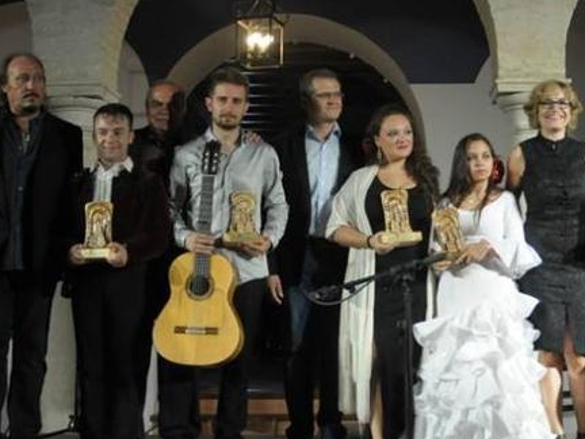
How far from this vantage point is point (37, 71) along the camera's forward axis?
5.14m

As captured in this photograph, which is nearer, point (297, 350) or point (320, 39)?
point (297, 350)

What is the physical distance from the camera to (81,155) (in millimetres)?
5379

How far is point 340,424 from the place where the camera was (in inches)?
209

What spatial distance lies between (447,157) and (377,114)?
4.12 meters

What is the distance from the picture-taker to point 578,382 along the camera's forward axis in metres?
4.95

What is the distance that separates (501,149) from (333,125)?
12.8ft

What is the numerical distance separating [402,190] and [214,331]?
977 millimetres

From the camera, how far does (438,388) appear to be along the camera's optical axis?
4.56 metres

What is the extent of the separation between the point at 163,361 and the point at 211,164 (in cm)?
87

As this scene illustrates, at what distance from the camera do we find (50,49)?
6527mm

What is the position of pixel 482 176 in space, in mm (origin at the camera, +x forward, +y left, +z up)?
(4782, -804, 180)

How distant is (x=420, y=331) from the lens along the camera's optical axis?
4605mm

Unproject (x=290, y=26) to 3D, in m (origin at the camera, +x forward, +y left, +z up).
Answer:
(9.66, 0.02, 1.63)

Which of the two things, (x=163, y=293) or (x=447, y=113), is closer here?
(x=163, y=293)

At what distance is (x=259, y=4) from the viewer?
24.7 ft

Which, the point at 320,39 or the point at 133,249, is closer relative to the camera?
the point at 133,249

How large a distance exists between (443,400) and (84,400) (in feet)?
5.13

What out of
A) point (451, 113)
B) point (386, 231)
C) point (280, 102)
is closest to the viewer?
point (386, 231)

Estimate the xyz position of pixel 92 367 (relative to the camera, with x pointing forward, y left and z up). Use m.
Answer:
(4.99, 0.85, -0.63)

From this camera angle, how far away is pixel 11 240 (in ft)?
16.3

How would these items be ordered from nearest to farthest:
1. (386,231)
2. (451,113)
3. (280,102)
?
(386,231) → (451,113) → (280,102)

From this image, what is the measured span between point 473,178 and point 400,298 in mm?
598
